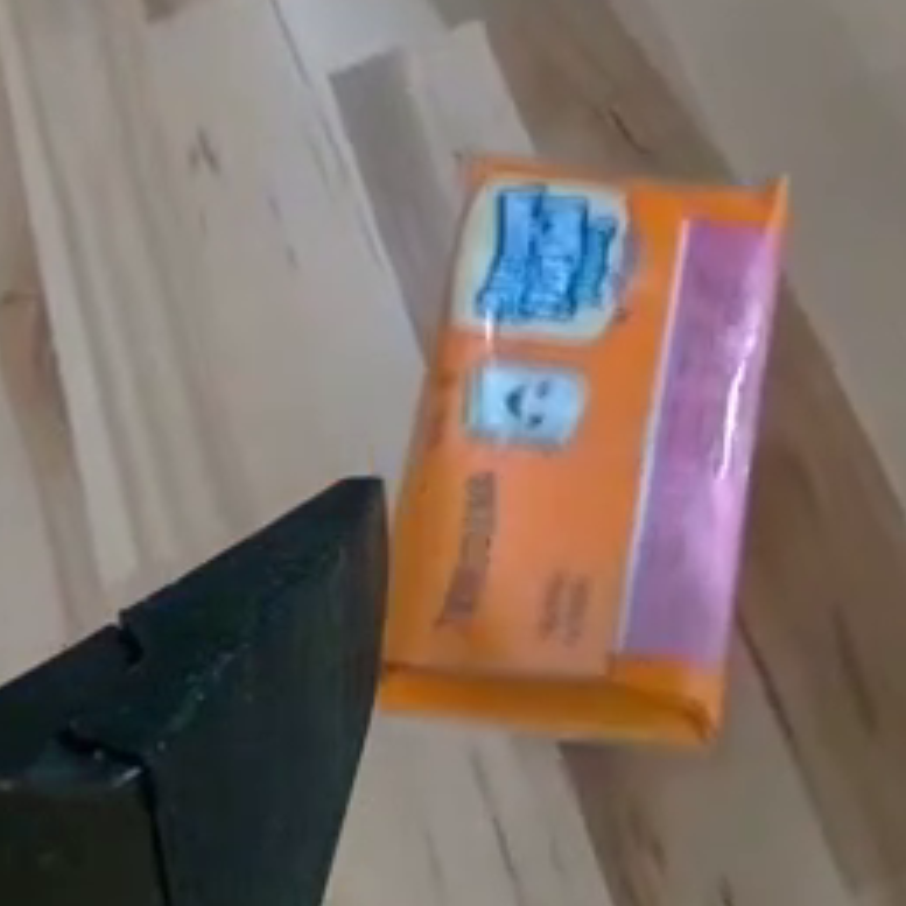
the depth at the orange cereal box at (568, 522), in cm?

12.8 cm.

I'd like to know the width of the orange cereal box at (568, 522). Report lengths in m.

0.039 m.

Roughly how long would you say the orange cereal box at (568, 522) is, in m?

0.067 m.

